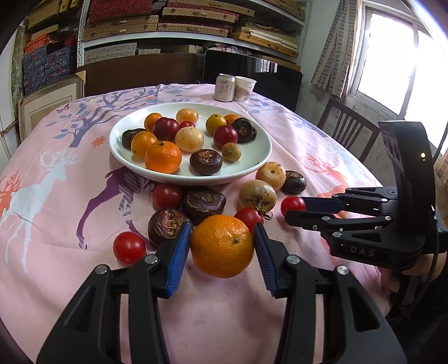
Would `dist(the orange at (221, 245)) > dist(the paper cup)` evaluate to true, with dist measured from the camera?
Answer:
No
If the two were slid sideways, each keeping its distance from the camera, until they overlapped in the picture, which of the orange at (221, 245) or the paper cup would be partly hidden?
Answer:
The paper cup
